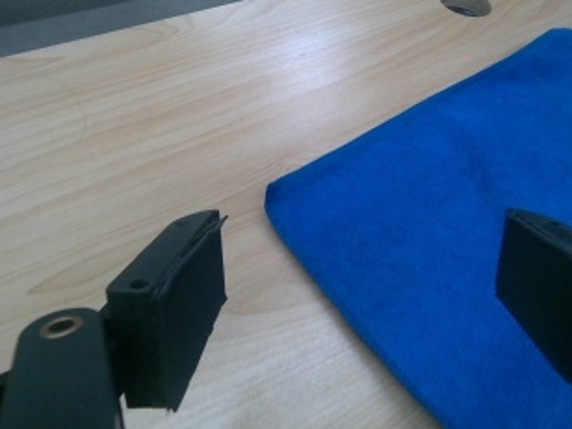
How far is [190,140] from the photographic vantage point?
24.6cm

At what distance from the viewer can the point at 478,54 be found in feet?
1.021

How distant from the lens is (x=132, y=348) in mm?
70

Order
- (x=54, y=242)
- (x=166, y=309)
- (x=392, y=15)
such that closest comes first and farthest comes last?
1. (x=166, y=309)
2. (x=54, y=242)
3. (x=392, y=15)

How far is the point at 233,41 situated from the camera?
1.000ft

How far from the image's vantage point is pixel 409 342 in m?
0.179

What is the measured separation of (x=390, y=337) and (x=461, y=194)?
3.90 inches

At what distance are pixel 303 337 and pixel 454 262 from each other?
0.285ft

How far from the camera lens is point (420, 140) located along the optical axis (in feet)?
0.824

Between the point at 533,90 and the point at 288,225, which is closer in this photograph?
the point at 288,225

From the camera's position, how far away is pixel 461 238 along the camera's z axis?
211 mm

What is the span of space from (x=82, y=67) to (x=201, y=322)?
0.842 feet

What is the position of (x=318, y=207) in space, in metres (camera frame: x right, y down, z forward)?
(0.018, -0.004, 0.219)

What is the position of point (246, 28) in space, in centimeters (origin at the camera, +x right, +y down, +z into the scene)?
(-3.0, -14.5, 31.6)

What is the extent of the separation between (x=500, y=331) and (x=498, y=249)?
4.6cm

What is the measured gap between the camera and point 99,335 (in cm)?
6.5

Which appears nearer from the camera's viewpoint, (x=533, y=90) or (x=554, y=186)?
(x=554, y=186)

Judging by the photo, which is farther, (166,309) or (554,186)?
(554,186)

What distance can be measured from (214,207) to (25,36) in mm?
1376

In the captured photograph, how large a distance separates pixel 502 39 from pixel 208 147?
0.875 ft

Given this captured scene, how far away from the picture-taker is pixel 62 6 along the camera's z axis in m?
1.349

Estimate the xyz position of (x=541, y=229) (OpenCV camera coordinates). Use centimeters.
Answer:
(5.4, 0.3, 8.1)

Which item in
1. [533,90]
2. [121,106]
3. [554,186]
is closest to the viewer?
[554,186]
